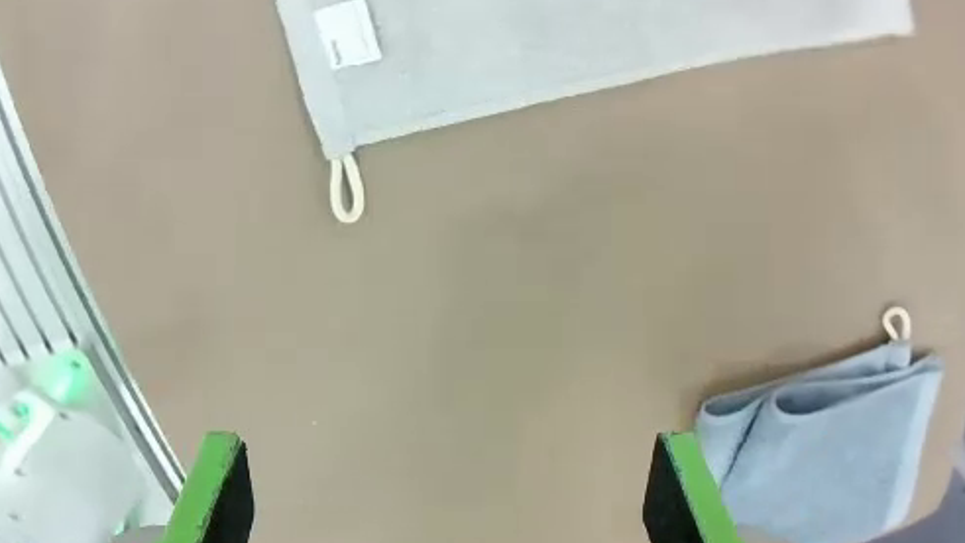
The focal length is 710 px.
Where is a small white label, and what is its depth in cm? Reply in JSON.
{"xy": [346, 30], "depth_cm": 33.6}
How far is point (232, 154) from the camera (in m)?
0.363
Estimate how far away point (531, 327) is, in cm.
41.1
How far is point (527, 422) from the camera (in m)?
0.442
